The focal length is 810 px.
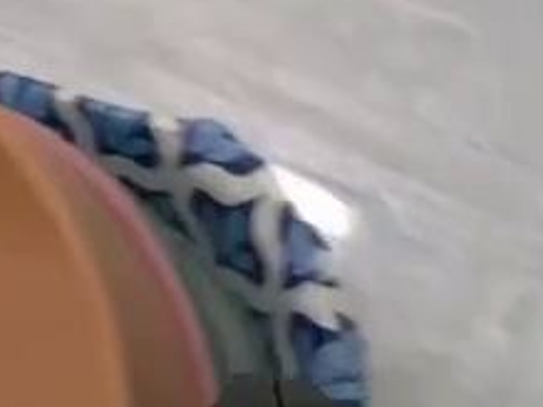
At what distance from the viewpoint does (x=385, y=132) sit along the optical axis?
0.832 feet

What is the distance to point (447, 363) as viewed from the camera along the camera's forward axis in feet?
0.793

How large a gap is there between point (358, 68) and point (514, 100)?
0.047 meters

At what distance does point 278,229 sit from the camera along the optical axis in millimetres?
188

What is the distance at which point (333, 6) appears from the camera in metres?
0.267

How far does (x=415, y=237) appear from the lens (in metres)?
0.246

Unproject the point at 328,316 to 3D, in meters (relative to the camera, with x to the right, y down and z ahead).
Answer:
(0.012, 0.026, 0.184)

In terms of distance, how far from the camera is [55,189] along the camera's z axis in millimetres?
123

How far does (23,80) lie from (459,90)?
0.425 feet

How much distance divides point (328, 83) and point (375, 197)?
0.039 m

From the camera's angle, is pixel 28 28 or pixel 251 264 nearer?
pixel 251 264

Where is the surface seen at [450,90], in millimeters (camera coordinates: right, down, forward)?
(53, -33, 255)

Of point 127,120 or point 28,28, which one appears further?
point 28,28

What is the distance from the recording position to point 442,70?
0.844 ft

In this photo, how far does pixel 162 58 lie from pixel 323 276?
0.369ft

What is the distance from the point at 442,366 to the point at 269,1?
127 mm

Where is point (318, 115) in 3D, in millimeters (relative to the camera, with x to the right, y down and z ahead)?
(14, -27, 257)

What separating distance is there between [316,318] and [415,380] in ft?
0.232

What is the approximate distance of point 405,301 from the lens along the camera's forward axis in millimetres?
247

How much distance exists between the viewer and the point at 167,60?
0.267m
